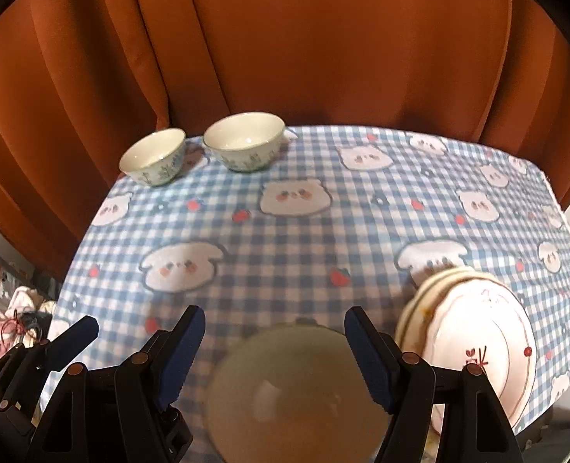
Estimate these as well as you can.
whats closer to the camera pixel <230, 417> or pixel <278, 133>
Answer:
Pixel <230, 417>
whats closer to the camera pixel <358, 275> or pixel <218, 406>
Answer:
Pixel <218, 406>
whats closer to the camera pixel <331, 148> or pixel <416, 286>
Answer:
Pixel <416, 286>
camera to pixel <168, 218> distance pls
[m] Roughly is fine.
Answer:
0.33 m
